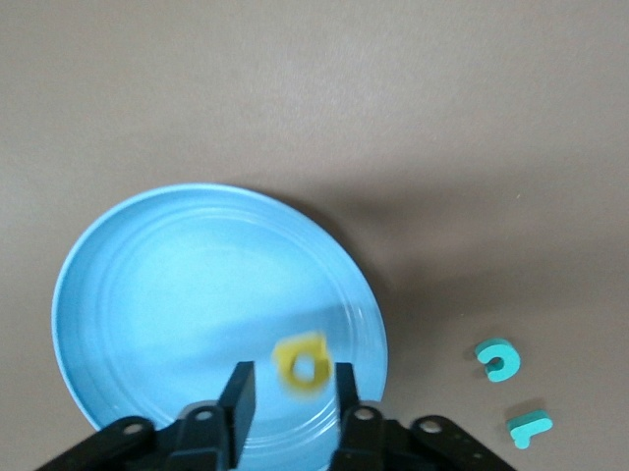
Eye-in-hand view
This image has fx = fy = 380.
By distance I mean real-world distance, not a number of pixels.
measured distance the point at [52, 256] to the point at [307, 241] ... 16.8 cm.
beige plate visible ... Nope.
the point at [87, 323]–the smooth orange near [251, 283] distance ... Can't see any smooth orange.
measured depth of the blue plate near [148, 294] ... 23.6 cm.
